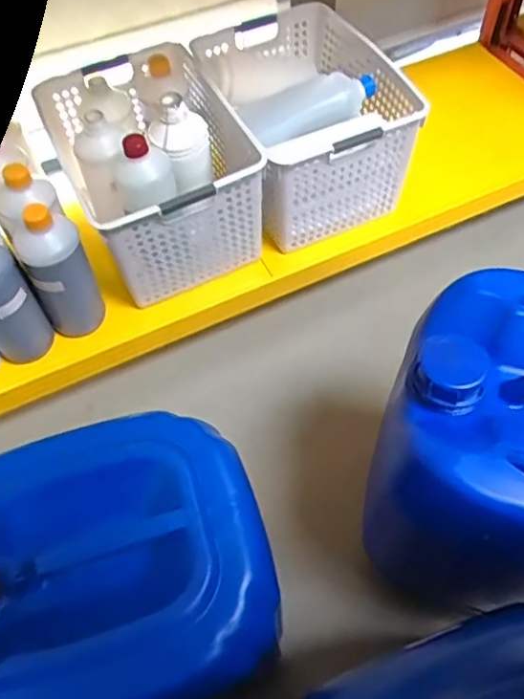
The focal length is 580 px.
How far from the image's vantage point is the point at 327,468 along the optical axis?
87.2cm

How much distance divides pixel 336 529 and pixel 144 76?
30.41 inches

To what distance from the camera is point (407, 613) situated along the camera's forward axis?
804 millimetres

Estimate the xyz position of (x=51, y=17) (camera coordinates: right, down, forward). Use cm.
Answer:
(-38.4, -60.5, 105.7)

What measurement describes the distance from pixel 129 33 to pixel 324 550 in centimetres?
98.9

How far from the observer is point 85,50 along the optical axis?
1.11 meters

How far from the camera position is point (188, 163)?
0.86m

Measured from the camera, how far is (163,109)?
2.761 ft

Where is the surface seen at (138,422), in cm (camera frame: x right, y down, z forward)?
(-12.0, 7.1, 56.8)

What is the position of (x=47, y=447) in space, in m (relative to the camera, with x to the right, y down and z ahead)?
(-0.202, 0.093, 0.551)

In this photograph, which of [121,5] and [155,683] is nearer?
[155,683]

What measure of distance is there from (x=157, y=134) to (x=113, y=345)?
0.33 metres

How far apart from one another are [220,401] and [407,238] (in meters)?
0.44

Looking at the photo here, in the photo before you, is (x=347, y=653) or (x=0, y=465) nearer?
(x=0, y=465)

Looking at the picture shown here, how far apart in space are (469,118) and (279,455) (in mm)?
892

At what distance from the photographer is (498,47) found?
1.31 meters

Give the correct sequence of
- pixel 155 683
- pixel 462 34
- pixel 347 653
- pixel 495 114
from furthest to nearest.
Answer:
pixel 462 34 > pixel 495 114 > pixel 347 653 > pixel 155 683

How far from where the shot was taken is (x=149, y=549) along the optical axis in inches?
19.70

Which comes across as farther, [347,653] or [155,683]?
[347,653]

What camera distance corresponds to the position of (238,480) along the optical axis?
553 mm

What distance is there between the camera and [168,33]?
3.657 ft

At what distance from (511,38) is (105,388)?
1.17m

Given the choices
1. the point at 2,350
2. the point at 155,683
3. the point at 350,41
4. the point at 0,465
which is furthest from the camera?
the point at 350,41
